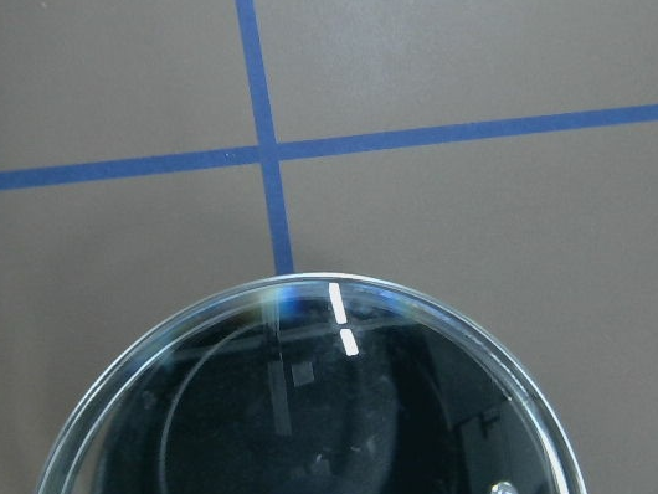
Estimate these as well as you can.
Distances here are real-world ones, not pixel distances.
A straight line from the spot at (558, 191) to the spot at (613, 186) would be 35 millimetres long.
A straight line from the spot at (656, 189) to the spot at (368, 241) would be 175 millimetres long.
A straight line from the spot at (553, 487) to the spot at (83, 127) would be 279 millimetres long.
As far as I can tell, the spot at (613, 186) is 342 millimetres from the camera.
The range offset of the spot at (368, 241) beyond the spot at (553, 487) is 93 millimetres.
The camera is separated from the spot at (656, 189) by 346 millimetres.
